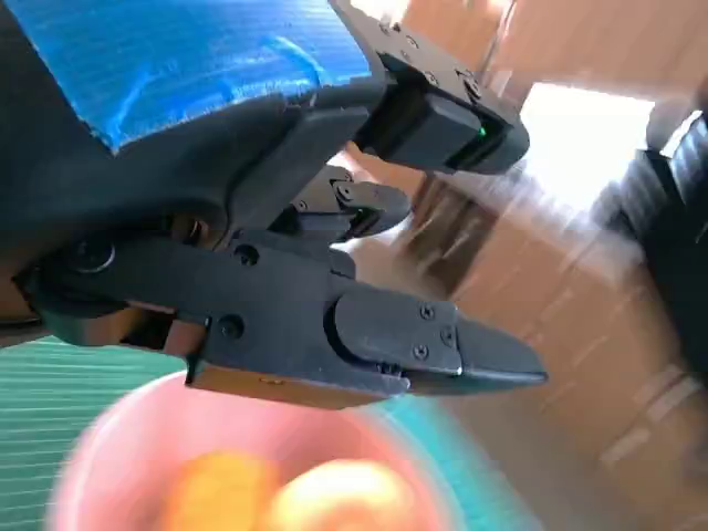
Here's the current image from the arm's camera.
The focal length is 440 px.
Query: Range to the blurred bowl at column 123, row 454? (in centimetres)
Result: 22.5
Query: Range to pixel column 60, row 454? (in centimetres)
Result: 28.6
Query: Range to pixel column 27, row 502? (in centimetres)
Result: 25.4
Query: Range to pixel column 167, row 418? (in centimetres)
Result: 25.9
